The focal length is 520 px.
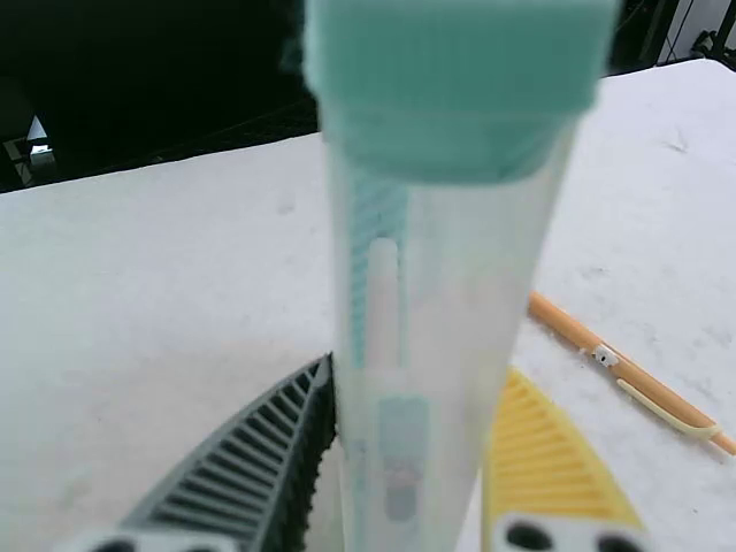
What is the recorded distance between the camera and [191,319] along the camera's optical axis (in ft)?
1.08

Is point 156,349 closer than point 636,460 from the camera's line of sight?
No

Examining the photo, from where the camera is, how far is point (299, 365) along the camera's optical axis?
0.977 ft

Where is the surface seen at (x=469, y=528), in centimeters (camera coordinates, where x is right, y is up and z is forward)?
(4.3, -10.6, 22.0)

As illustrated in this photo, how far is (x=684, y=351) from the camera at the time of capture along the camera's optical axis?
0.984 feet

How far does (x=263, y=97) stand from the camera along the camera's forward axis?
28.69 inches

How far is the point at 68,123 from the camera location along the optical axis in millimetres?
673

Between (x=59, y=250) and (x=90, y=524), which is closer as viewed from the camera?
(x=90, y=524)

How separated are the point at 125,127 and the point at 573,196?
0.56 m

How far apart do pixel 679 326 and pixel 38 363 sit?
0.38 meters

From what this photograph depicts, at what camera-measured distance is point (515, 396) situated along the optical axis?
4.66 inches

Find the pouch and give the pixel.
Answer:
[443, 288]

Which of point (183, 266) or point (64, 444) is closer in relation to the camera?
point (64, 444)

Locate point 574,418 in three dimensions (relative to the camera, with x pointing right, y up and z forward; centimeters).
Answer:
(10.6, -7.2, 26.7)

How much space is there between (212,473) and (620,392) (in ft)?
0.82

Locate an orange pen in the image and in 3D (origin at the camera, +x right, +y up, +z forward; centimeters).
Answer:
[626, 374], at (13.9, -5.2, 27.9)

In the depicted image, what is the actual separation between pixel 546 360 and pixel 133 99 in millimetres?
601

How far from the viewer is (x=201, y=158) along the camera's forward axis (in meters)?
0.48

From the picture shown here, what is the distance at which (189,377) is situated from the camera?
294mm
